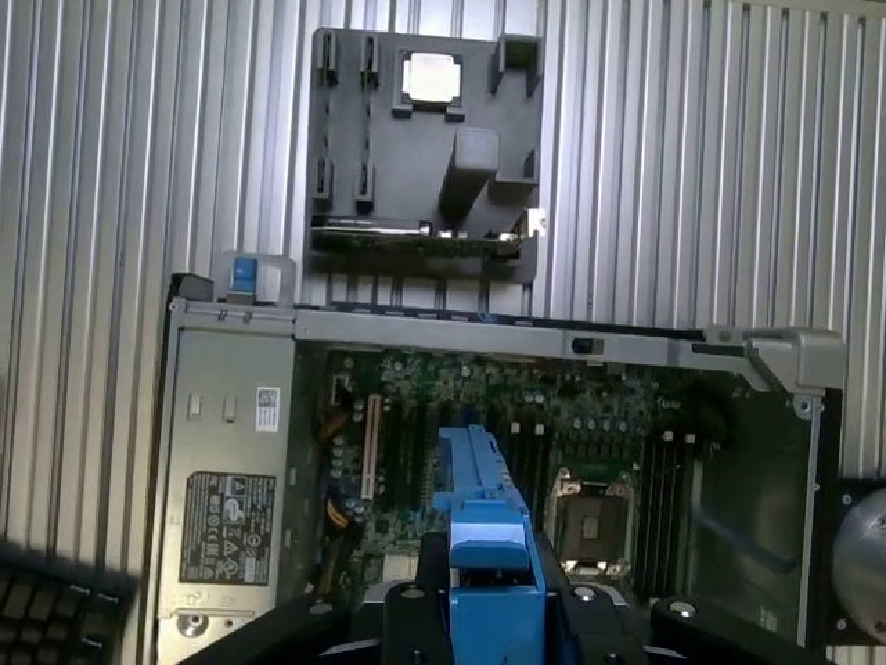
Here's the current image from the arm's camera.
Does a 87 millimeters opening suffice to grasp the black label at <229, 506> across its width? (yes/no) Yes
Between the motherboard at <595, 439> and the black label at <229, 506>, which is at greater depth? The motherboard
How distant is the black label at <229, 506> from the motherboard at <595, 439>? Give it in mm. Approx. 308 millimeters
